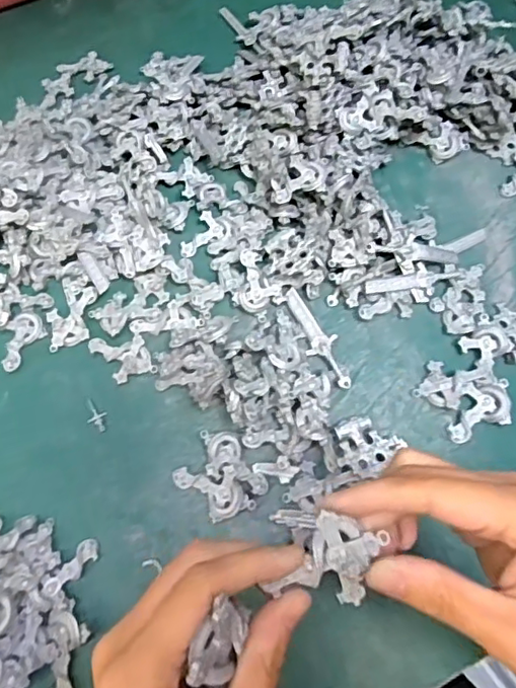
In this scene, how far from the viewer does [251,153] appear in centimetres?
44.6

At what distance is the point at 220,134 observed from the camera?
46.0 cm

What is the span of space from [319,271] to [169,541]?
0.667ft

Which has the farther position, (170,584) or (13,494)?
(13,494)

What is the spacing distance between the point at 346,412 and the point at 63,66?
0.381 metres

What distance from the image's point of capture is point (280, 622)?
24.0 cm

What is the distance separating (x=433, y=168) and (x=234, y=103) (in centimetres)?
17.5

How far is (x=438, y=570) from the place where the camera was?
0.794 ft

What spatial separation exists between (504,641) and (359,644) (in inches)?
6.39

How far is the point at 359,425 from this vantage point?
0.399 meters

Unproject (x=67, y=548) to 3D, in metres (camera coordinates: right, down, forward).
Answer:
(-0.118, 0.122, 0.375)

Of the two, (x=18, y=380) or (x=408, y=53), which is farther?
(x=408, y=53)

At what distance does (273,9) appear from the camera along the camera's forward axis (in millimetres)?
499

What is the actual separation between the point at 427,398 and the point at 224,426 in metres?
0.137

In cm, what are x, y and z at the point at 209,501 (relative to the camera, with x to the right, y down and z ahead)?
(-3.2, 9.4, 38.4)

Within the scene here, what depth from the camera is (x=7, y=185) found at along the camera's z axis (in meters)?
0.397

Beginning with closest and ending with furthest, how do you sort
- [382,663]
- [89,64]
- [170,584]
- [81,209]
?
[170,584] < [382,663] < [81,209] < [89,64]

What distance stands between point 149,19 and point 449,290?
368 mm

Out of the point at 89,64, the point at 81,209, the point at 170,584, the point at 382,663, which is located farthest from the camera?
the point at 89,64

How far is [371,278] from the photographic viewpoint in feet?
1.402

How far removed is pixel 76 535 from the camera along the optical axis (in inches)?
14.93

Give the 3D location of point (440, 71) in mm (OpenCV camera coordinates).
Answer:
(147, -219, 448)

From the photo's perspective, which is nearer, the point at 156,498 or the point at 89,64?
the point at 156,498
